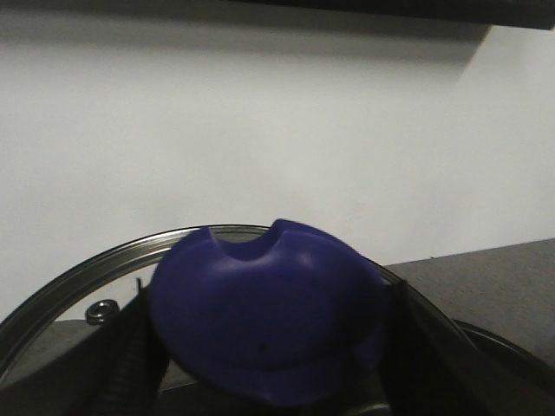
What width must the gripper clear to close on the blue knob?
Something like 58 millimetres.
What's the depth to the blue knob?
Somewhere near 110 millimetres.
